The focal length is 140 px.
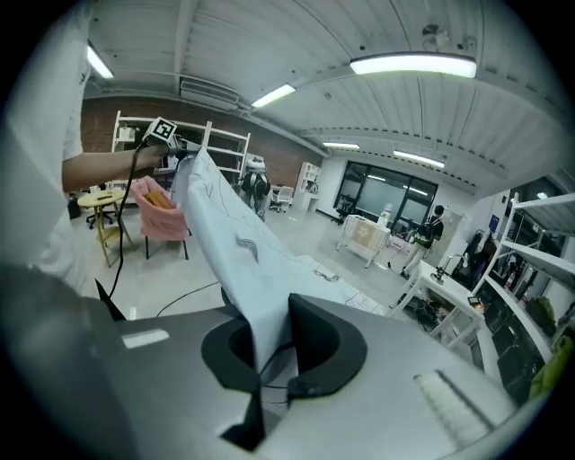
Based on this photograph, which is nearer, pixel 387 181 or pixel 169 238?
pixel 169 238

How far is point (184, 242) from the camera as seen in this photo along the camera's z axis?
1368 mm

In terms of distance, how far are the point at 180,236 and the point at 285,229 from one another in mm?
2131

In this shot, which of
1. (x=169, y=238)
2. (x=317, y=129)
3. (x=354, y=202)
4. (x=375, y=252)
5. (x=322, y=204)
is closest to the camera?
(x=169, y=238)

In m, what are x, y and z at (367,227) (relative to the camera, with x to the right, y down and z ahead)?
(1.393, -0.006, 2.226)

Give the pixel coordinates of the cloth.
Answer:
(224, 243)

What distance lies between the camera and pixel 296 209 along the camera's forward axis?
530.5 centimetres

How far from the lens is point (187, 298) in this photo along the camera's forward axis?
3.162 ft

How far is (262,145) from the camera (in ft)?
12.388

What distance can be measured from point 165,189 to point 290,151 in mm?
3970

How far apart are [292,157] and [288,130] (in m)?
0.969

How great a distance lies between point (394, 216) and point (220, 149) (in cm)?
556.4

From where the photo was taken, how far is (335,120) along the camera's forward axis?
275.0 cm

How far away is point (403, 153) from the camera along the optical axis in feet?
7.441

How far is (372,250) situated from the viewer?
2184 millimetres

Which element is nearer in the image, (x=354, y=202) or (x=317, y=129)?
(x=317, y=129)

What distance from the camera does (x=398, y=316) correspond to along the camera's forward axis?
4.254 feet

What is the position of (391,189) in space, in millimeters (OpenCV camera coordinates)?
(3537, -1360, 3993)
